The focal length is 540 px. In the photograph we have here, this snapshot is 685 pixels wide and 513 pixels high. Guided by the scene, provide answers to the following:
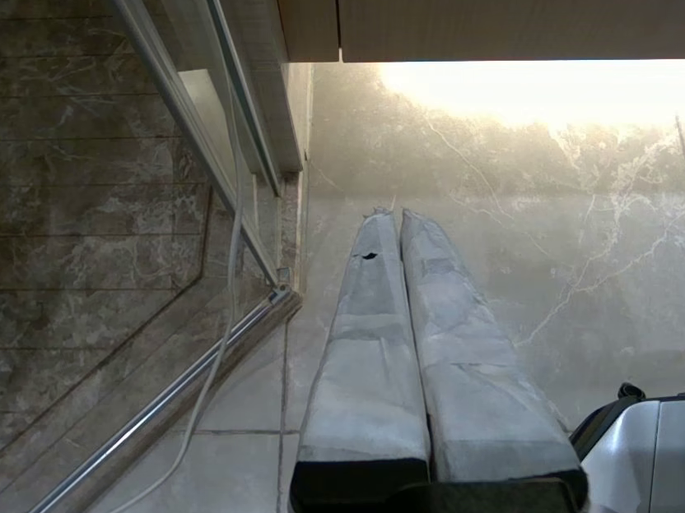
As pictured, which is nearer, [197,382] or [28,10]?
[197,382]

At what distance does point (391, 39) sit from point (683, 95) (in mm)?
529

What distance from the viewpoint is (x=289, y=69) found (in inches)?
22.93

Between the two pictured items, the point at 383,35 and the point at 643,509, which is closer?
the point at 643,509

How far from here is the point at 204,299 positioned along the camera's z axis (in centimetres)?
67.1

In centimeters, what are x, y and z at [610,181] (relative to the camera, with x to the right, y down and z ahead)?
(37.9, -10.6, 76.0)

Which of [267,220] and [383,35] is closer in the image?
[383,35]

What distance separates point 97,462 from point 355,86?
60.3cm

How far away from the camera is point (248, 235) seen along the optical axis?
1.562 feet

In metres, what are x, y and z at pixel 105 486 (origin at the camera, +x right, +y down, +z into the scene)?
(-0.264, 0.256, 0.596)

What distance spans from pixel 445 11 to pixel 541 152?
32.5 centimetres

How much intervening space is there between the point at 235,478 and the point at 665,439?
433 millimetres

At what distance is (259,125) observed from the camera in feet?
1.899

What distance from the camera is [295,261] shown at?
0.682 meters

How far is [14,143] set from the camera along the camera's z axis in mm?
763

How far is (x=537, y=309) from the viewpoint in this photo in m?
0.695

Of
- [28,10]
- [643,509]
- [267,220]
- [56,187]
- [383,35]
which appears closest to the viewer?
[643,509]

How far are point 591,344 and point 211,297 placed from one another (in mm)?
484

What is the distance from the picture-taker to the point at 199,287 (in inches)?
26.75

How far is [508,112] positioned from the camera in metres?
0.798

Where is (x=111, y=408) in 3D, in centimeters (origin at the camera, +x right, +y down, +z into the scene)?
(-26.4, 17.3, 61.2)

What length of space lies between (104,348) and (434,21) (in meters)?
0.520

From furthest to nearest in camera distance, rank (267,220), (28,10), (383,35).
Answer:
(28,10)
(267,220)
(383,35)
